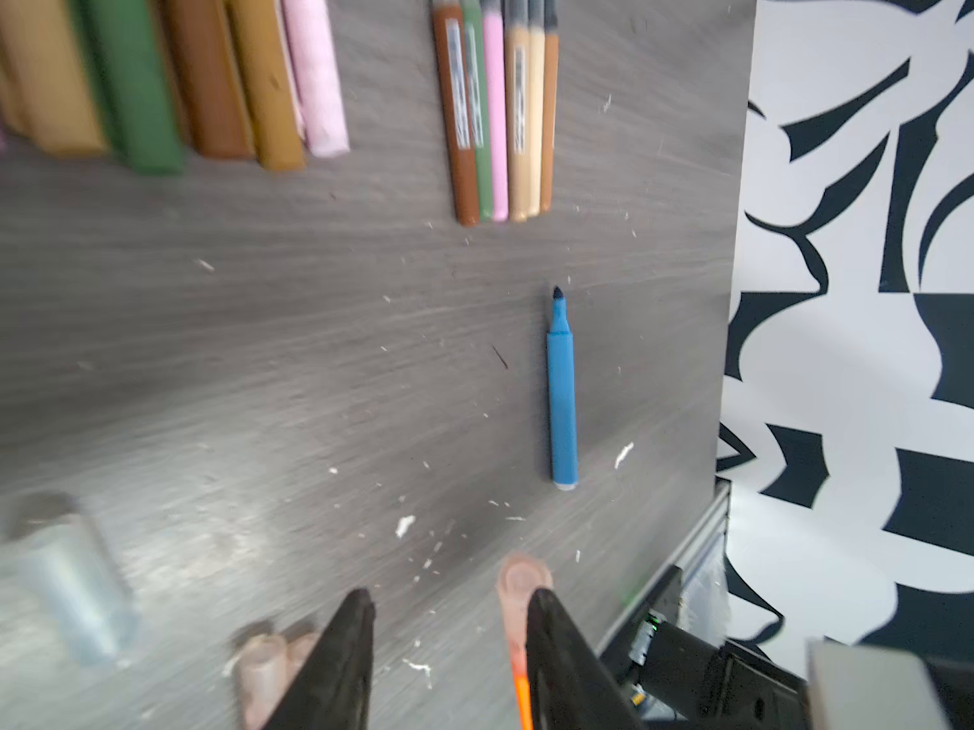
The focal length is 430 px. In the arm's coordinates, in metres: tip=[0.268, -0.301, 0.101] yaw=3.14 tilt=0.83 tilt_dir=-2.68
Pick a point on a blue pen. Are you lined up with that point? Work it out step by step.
Blue pen: at (561, 395)
Going straight down, the gripper lands at: (271, 497)
Offset right in the image ~ 0.174 m
Offset up in the image ~ 0.014 m
Image right, in the arm's axes = (cos(yaw), sin(yaw)) = (cos(3.14), sin(3.14)) = (-1.000, 0.002)
Image up, in the arm's axes = (-sin(yaw), cos(yaw)) = (-0.002, -1.000)
Move = offset right * image right + offset up * image up = 0.174 * (-1.000, 0.002) + 0.014 * (-0.002, -1.000) = (-0.174, -0.014) m
New position = tip + move = (0.268, -0.301) + (-0.174, -0.014) = (0.094, -0.315) m
Distance to move = sqrt((-0.174)**2 + (-0.014)**2) = 0.175 m
Lined up (within 0.02 m)? 0.175 >= 0.02, so no
